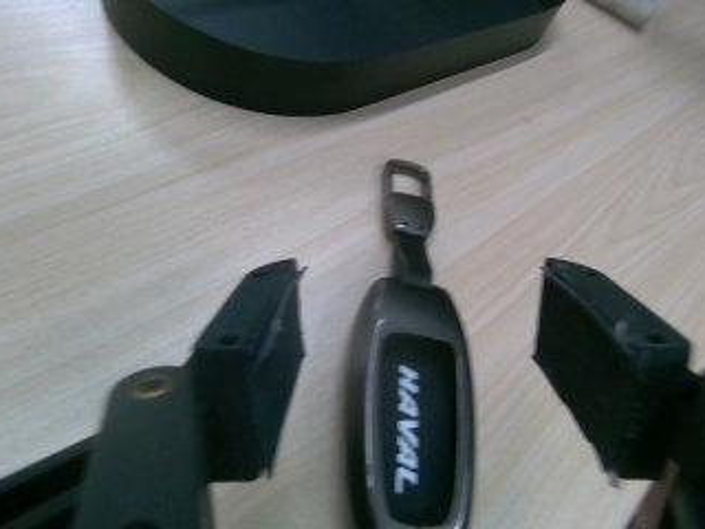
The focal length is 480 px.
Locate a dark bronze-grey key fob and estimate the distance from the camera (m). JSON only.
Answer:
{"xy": [410, 406], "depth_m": 0.137}

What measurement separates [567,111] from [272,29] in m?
0.174

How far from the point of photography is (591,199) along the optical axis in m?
0.238

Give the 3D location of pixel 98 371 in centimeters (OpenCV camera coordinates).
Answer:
(-7.2, 3.1, 13.9)

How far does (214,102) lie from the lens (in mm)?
203

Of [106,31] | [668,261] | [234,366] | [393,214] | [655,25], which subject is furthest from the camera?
[655,25]

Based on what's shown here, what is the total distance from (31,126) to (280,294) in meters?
0.143

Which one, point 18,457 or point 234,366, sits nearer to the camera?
point 234,366

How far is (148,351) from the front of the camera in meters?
0.146

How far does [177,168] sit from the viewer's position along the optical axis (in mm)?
181

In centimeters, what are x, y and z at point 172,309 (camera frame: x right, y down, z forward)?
(-5.7, 1.4, 15.4)

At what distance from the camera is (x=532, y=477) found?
0.155m

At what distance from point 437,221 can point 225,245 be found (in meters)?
0.087

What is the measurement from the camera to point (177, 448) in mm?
58

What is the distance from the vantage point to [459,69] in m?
0.260

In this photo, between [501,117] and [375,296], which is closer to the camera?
[375,296]

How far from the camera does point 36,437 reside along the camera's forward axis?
128 millimetres

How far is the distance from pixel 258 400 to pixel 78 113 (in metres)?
0.158
